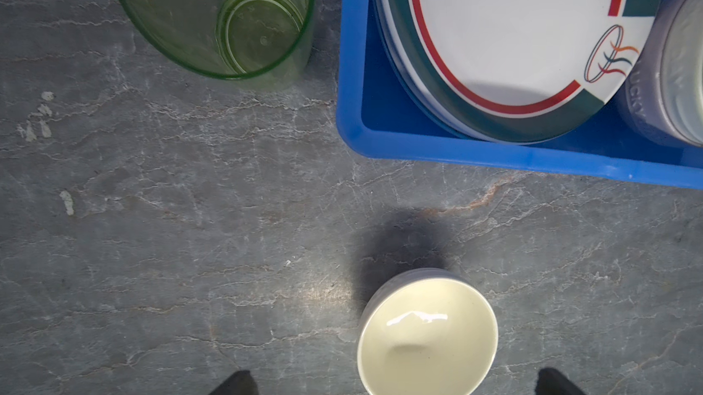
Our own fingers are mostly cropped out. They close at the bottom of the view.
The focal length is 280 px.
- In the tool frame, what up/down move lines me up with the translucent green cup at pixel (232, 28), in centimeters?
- 11.5 centimeters up
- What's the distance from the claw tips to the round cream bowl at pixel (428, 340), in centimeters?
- 20.2 centimeters
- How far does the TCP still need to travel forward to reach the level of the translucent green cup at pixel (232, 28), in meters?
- 0.180 meters
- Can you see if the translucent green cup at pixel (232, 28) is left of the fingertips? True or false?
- true
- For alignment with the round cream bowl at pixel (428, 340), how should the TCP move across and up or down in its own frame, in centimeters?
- 4.1 centimeters right; 13.5 centimeters down
